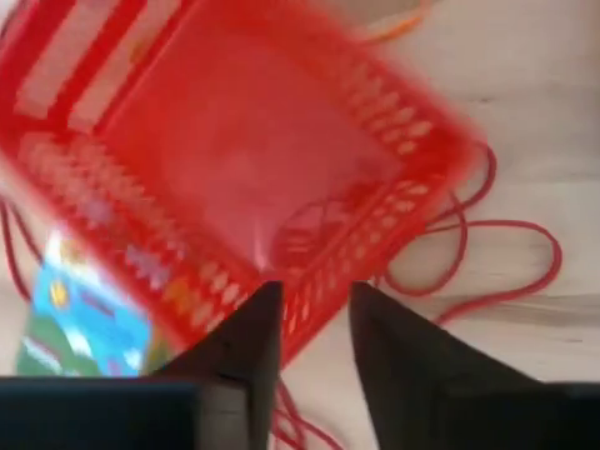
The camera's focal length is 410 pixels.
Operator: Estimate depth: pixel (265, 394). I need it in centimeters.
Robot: 7.3 cm.
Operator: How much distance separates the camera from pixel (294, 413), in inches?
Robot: 7.5 in.
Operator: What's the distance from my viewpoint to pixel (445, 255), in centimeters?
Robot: 16.9 cm.
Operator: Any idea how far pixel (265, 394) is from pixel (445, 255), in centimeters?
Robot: 11.8 cm.
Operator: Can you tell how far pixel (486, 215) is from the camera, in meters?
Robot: 0.163 m.
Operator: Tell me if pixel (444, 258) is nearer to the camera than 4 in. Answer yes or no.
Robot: No.
